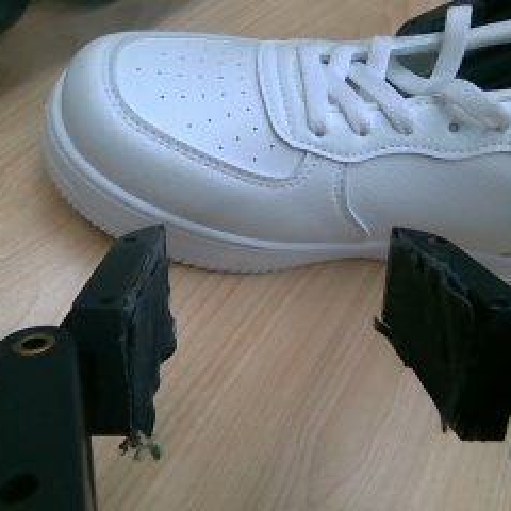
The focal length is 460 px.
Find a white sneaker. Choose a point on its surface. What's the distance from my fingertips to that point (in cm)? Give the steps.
Where the fingertips would meet: at (273, 263), depth ≈ 11.2 cm
White sneaker: at (279, 145), depth ≈ 16.2 cm
Ahead = object depth − fingertip depth = 16.2 − 11.2 = 5.0 cm
Right of the fingertips ≈ 0.7 cm
Down from the fingertips ≈ -4.0 cm
Distance = √(ahead² + right² + down²) = √(5.0² + 0.7² + (-4.0)²) = 6.4 cm
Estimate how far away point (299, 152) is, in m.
0.16
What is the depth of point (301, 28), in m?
0.31
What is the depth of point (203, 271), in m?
0.20
